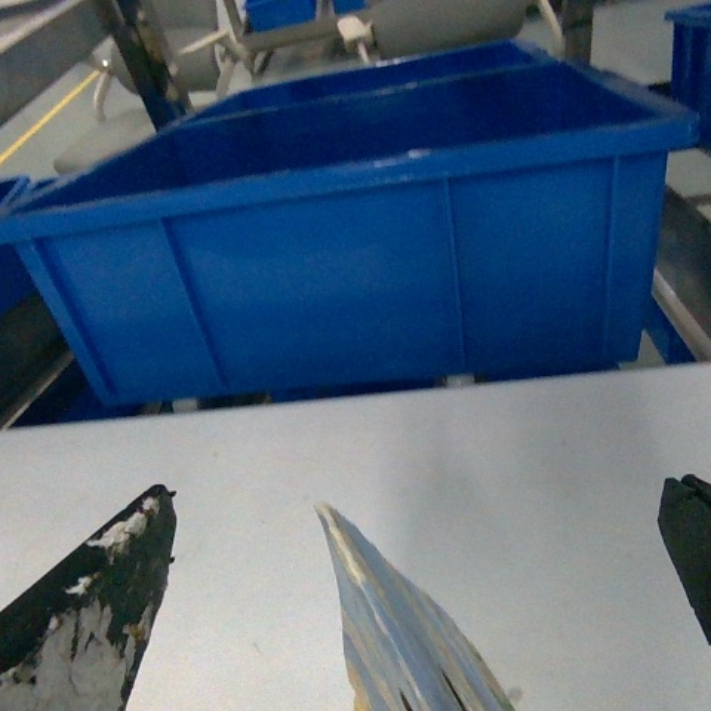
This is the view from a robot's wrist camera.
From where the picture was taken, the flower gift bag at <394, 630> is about 125 mm away.
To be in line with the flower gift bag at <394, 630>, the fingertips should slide 4 mm left.
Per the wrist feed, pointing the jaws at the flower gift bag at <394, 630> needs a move down.
